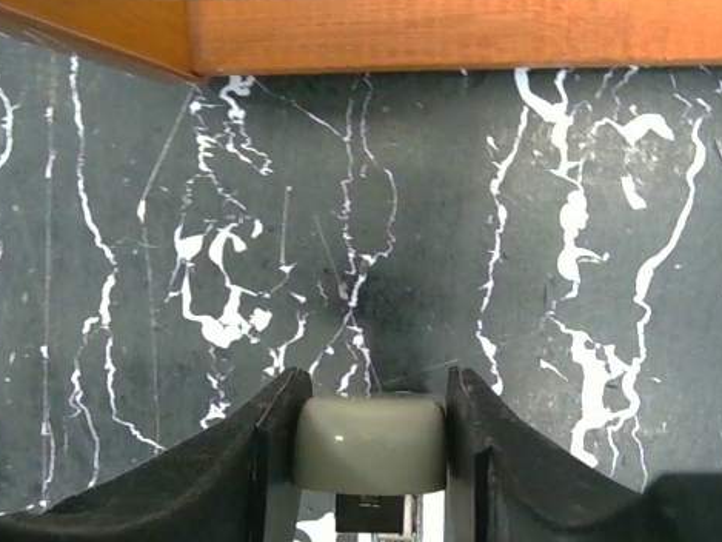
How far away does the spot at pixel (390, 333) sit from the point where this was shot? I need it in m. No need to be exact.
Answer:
0.23 m
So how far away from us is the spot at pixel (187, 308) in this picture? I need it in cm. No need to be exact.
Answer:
23 cm
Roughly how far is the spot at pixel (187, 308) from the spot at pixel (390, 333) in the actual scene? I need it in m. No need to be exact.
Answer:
0.07 m
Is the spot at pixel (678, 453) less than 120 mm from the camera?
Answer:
nope
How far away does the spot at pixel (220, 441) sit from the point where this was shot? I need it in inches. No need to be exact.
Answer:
4 in
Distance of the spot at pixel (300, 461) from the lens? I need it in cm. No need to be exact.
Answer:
13 cm
